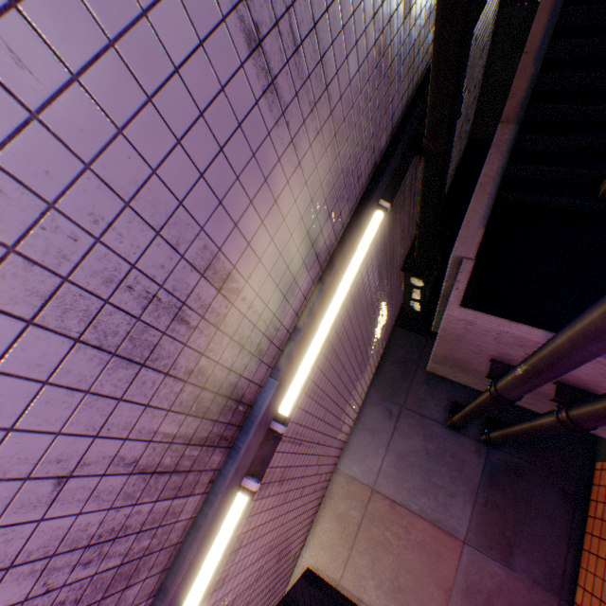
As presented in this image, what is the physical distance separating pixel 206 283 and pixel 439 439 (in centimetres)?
557

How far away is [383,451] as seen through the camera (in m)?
5.54

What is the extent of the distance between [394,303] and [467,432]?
258 centimetres

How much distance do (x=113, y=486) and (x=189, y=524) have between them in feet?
2.71

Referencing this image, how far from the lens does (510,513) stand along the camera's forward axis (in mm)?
4707

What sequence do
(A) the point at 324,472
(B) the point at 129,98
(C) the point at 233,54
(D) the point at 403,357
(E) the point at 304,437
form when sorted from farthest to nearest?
(D) the point at 403,357, (A) the point at 324,472, (E) the point at 304,437, (C) the point at 233,54, (B) the point at 129,98

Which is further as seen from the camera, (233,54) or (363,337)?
(363,337)

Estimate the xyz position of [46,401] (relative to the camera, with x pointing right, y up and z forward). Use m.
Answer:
(-0.75, -0.29, 0.89)

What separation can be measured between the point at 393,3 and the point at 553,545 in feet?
22.3

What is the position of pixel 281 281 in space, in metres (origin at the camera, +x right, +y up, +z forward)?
(-0.13, 0.13, 1.86)

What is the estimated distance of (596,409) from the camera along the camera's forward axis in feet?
7.13

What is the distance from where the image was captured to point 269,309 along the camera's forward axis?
1832 mm

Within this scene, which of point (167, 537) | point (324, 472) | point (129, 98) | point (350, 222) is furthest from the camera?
point (324, 472)

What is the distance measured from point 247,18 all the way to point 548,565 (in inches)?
272

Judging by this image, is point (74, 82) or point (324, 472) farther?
point (324, 472)

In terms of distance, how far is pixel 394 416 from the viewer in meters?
5.75

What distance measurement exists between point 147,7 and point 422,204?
12.1 ft

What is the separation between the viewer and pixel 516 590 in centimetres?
433

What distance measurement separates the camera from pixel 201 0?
0.93m

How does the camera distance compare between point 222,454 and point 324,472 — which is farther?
point 324,472

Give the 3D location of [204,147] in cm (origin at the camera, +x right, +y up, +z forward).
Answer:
(-35, 56, 109)

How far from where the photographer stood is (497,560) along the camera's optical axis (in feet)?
14.8

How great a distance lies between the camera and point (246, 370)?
5.97 feet
